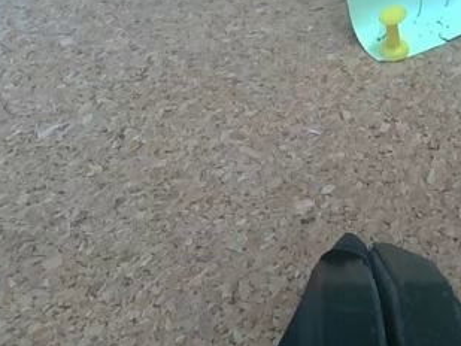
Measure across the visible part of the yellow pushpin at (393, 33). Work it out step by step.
Real size ≈ 1.4 cm
Endpoints: (391, 6), (396, 60)
Size in the image = √((396 - 391)² + (60 - 6)²) = 54 px
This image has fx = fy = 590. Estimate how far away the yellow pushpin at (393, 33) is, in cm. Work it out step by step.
Distance from the camera = focal length × real size / size in the image = 590 × 1.4 / 54 = 15.3 cm
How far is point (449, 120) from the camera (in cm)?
13.7
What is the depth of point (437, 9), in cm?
16.3
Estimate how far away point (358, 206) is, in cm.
11.8
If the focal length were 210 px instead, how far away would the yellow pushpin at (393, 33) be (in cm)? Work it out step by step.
Distance from the camera = focal length × real size / size in the image = 210 × 1.4 / 54 = 5.4 cm
